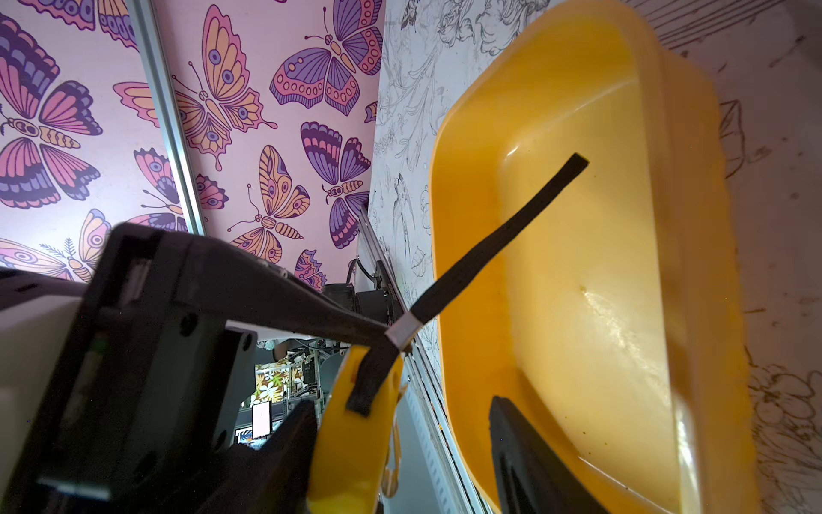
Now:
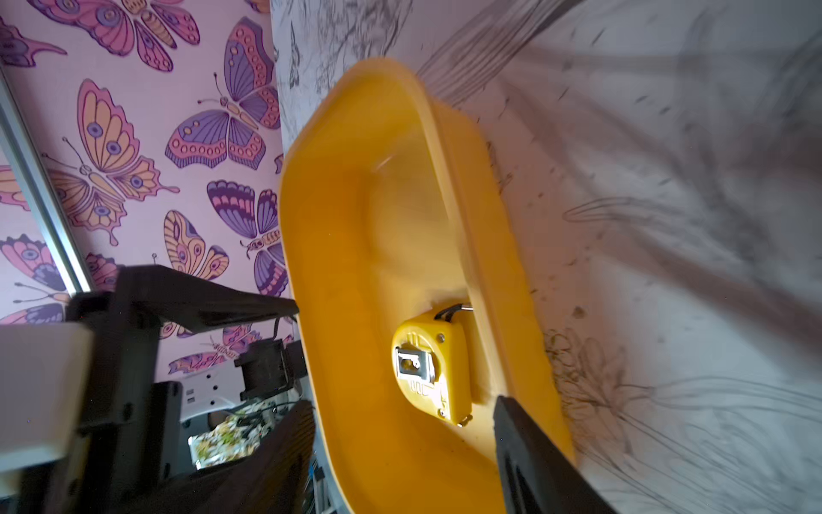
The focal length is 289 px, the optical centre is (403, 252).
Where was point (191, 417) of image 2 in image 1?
[274, 339]
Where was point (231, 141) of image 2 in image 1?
[329, 83]
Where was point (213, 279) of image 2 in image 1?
[293, 218]
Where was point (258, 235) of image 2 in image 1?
[339, 183]
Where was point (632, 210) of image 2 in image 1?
out of view
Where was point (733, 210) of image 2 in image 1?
out of view
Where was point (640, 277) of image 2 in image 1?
out of view
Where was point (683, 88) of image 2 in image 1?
out of view
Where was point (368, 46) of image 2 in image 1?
out of view
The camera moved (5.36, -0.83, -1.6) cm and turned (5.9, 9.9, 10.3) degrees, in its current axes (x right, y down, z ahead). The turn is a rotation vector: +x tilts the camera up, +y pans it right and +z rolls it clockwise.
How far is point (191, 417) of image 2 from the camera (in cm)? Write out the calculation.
In image 1: (274, 339)
Lens distortion: small, but non-square pixels can throw off triangulation
Depth ≈ 37.7 cm
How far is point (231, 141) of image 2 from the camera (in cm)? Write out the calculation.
In image 1: (329, 83)
Lens distortion: small, but non-square pixels can throw off triangulation
Depth ≈ 61.4 cm
